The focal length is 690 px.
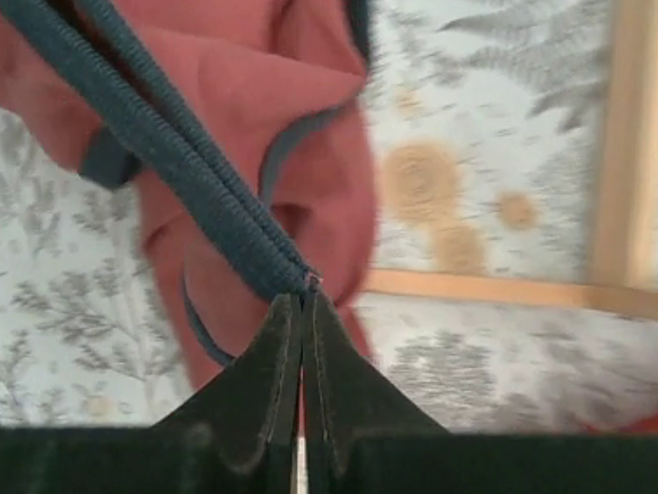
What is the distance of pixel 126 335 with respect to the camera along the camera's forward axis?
335 mm

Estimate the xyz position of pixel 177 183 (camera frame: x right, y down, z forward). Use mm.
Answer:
(-34, -14, 151)

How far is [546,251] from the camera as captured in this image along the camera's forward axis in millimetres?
368

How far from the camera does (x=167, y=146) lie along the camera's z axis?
14.9 cm

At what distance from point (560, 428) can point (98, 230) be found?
0.259 m

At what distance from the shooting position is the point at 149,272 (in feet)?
1.106

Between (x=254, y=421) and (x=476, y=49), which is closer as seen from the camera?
(x=254, y=421)

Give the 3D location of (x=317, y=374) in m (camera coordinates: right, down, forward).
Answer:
(-0.002, 0.018, 0.098)

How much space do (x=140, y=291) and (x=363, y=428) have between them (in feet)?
0.901

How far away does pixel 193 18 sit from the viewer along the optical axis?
256mm

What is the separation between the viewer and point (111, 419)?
334mm

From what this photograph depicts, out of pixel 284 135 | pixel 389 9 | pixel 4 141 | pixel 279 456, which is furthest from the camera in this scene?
pixel 389 9

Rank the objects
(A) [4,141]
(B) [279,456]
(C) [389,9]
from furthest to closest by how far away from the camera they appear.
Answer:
(C) [389,9] > (A) [4,141] > (B) [279,456]

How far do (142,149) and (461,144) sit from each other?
0.785 feet

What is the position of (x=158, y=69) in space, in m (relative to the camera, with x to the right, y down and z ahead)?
(-0.038, -0.039, 0.149)

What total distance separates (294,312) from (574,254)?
27.7 centimetres

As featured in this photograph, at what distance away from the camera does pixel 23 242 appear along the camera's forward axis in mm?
328

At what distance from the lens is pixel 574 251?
0.370 metres

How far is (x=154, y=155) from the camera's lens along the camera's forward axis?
5.95 inches

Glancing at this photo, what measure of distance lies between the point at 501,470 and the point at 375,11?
1.146 feet

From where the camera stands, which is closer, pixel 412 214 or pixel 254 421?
pixel 254 421

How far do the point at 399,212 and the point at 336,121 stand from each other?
0.078 metres

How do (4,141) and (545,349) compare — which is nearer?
(4,141)
